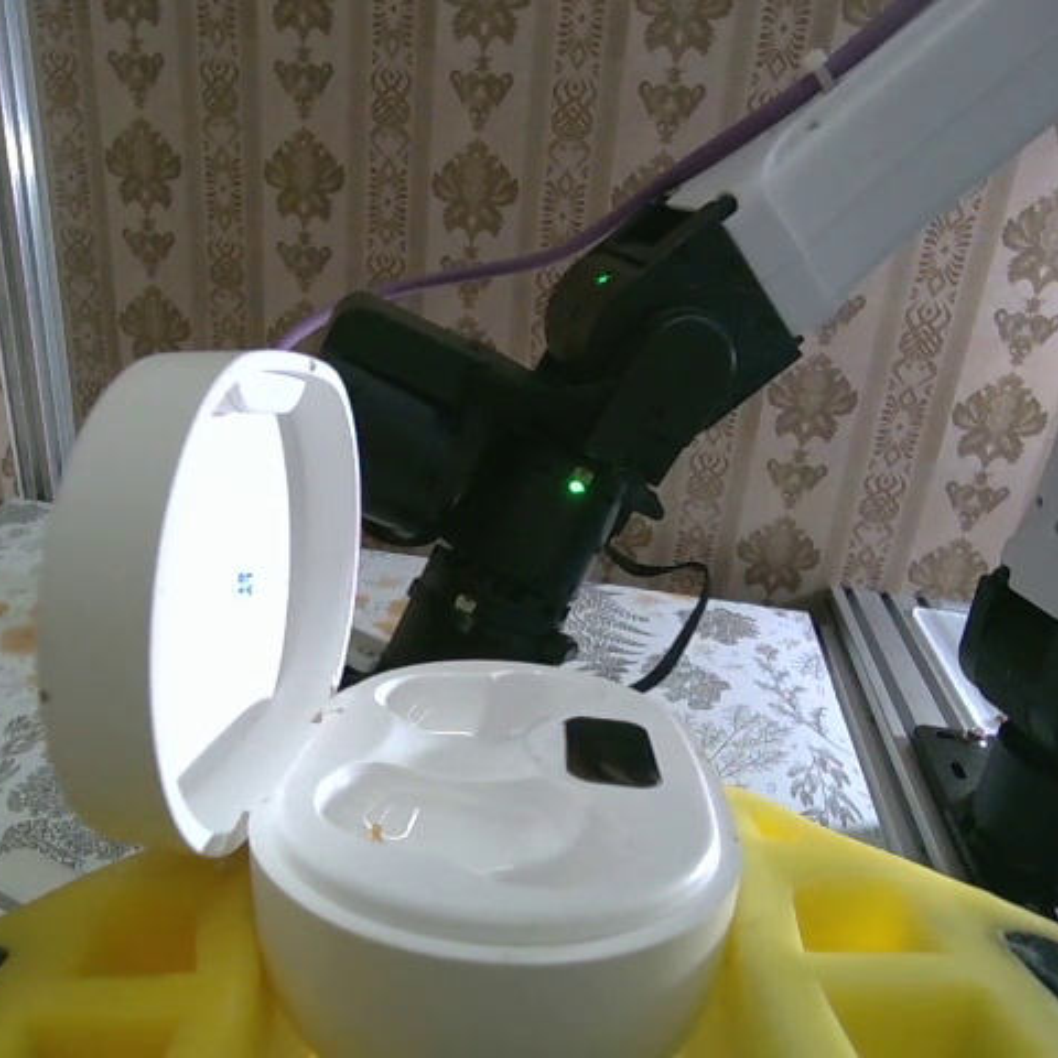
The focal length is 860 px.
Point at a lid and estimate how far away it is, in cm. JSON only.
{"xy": [197, 594], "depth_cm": 7.8}
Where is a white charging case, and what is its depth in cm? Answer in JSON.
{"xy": [494, 843], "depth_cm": 6.4}
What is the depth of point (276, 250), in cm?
71.4
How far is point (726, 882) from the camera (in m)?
0.062
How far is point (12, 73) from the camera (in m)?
0.683
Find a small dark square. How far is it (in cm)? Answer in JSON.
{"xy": [607, 750], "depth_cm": 7.9}
